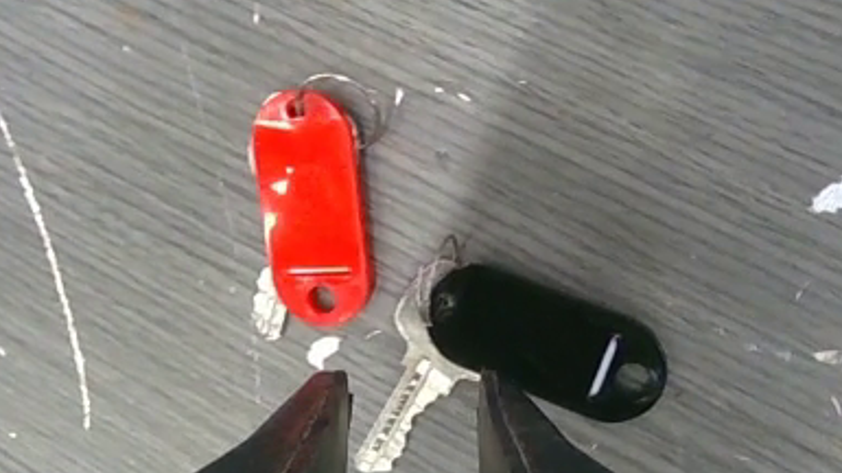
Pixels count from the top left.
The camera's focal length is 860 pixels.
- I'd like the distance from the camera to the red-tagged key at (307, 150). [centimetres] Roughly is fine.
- Roughly 17 centimetres
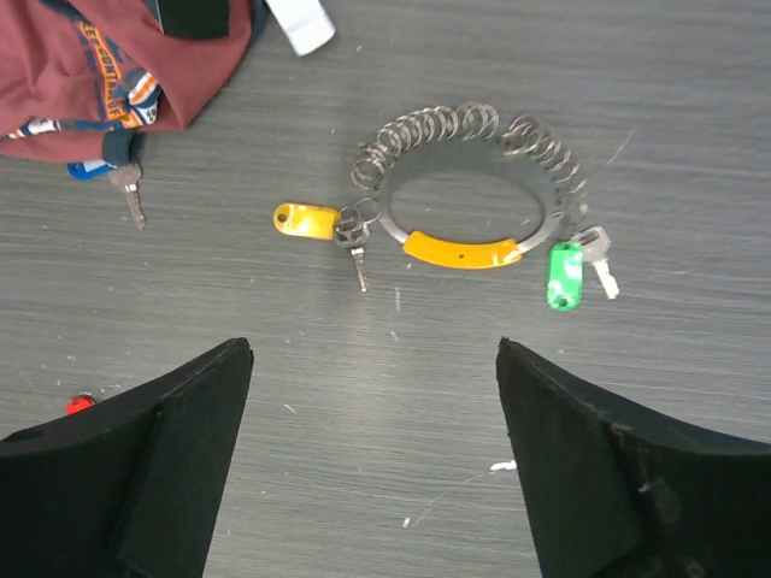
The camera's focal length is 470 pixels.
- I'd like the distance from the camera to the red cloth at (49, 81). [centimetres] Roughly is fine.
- Roughly 29 centimetres
